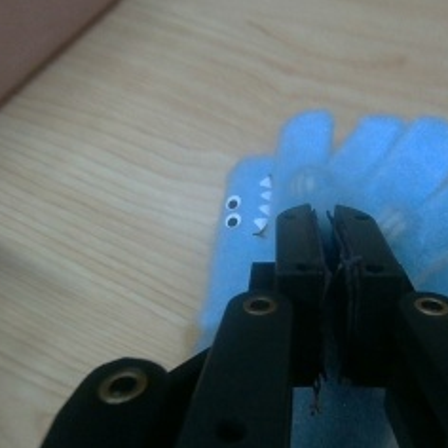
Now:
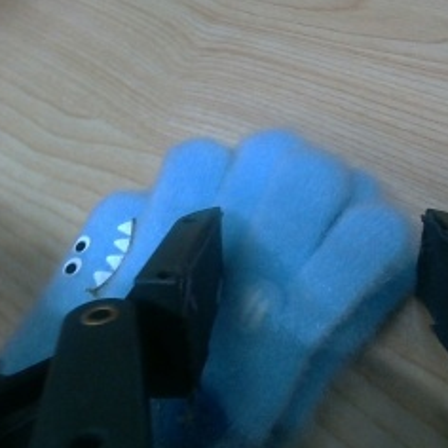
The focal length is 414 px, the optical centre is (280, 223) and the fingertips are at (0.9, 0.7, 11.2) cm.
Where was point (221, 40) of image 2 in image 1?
[302, 89]
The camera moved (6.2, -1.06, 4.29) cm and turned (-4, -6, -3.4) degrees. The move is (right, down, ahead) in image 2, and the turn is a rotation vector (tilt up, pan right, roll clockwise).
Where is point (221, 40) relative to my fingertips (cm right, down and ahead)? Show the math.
In image 1: (302, 89)
Lens distortion: small
Corrected for the turn = (302, 89) rotated by (4, 6, 3.4) degrees = (356, 57)
Shift in x = 356 - 221 = 135 px
Pixels from centre = 356 - 280 = 76 px
Depth = (focal length × move right - pixels from centre × move ahead) / shift = (414 × 6.2 - 76 × 4.29) / 135 = (2566.8 - 326.04) / 135 = 2240.76 / 135 = 16.6 cm
Right of the camera = (x - centre x) × depth / focal length = (221 - 280) × 16.6 / 414 = -2.4 cm
Down from the camera = (y - centre y) × depth / focal length = (40 - 223) × 16.6 / 414 = -7.3 cm
Offset = (right, down, depth) - fingertips = (-2.4, -7.3, 16.6) - (0.9, 0.7, 11.2) = (-3.3, -8.0, 5.4) cm
If I closed now, would that point be between the fingertips? no
